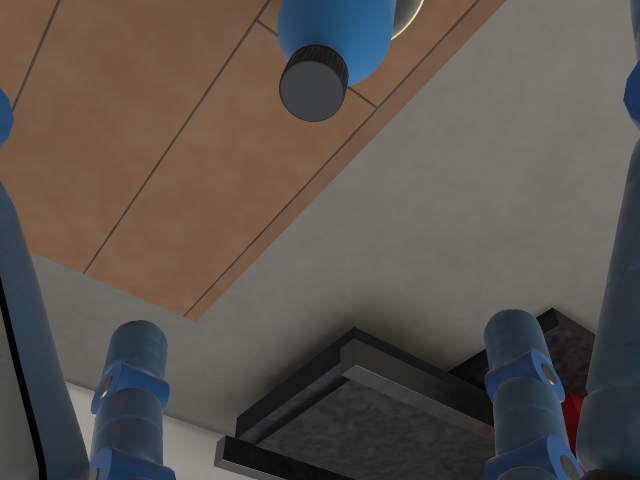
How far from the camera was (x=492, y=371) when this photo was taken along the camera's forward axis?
162 mm

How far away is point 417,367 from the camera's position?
1897 mm

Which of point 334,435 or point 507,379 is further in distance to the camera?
point 334,435

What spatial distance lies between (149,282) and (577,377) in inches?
75.84

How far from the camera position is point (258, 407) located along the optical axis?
210.1 centimetres

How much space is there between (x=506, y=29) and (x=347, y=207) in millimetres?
639

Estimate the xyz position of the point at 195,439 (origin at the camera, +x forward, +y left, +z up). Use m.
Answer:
(2.453, 0.566, -0.907)

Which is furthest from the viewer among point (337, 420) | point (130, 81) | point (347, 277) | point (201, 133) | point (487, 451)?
point (487, 451)

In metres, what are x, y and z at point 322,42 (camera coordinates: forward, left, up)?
(0.257, -0.001, 0.094)

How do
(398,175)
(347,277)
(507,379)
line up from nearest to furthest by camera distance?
1. (507,379)
2. (398,175)
3. (347,277)

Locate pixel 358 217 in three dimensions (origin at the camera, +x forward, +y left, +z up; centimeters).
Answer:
(164.2, -11.7, 6.9)

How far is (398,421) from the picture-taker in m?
1.967

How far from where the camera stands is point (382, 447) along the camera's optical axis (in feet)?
6.900

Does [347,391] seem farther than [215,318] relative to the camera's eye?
No

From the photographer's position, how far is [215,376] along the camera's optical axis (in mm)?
2225

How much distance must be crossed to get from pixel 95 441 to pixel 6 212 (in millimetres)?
99

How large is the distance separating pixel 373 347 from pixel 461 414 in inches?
15.87

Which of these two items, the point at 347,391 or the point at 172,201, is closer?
the point at 172,201

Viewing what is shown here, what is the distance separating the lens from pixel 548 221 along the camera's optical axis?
1.658 m

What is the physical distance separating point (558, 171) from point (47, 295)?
5.599 feet

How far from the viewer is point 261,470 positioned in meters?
2.113

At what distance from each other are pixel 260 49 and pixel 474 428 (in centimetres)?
173.2

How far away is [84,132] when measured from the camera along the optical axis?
539mm
